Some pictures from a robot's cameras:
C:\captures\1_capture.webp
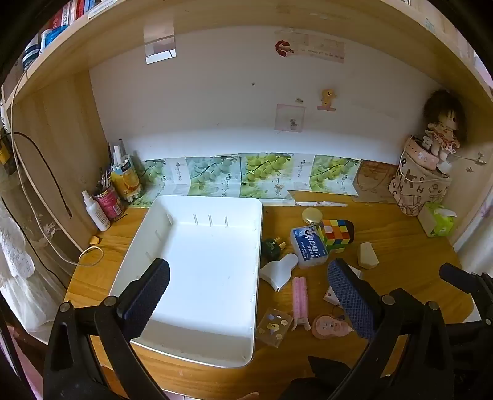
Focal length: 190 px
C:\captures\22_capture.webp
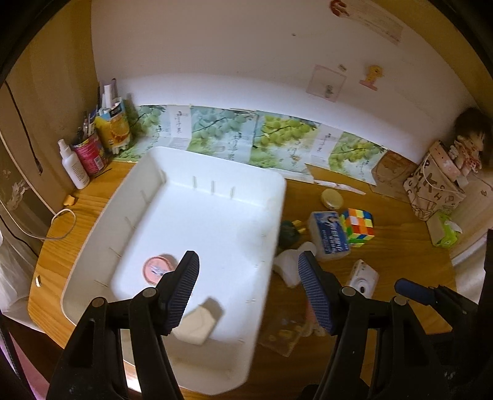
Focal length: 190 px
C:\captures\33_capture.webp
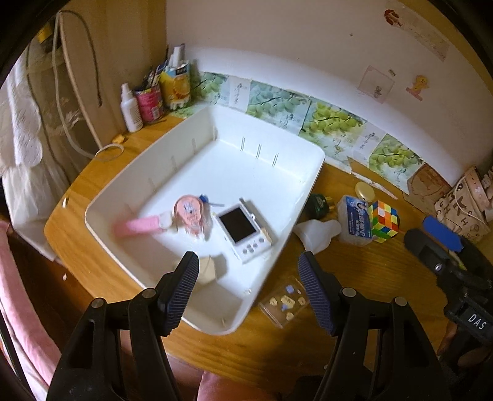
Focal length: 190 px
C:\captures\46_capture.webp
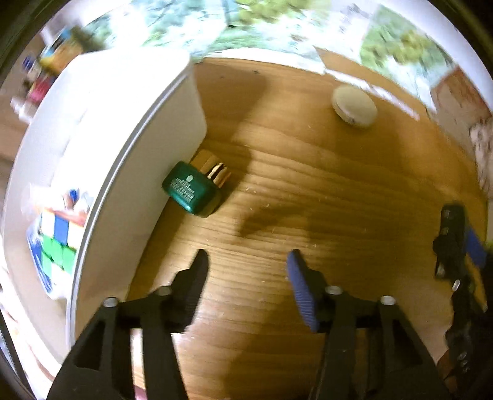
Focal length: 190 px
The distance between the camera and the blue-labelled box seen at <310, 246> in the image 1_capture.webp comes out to 36 centimeters.
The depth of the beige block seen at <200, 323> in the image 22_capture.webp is 21 centimeters.
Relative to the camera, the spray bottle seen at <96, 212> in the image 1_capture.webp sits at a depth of 40 centimeters.
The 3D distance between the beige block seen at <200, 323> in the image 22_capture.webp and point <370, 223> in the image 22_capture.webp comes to 33 centimeters.
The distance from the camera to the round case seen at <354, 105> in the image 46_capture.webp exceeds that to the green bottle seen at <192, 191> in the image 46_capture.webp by 2 centimeters.
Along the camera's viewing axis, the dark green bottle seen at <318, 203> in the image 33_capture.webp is 30 centimeters out.
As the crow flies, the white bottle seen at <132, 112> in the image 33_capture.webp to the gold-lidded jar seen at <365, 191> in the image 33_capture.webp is 57 centimeters.
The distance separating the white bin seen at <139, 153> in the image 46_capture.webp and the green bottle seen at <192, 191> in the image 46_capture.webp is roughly 5 centimeters.
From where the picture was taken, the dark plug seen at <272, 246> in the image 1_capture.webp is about 36 centimeters away.
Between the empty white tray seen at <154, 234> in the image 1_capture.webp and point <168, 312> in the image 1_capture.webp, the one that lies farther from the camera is the empty white tray seen at <154, 234> in the image 1_capture.webp.
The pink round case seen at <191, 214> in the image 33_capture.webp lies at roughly 28 centimeters from the camera.
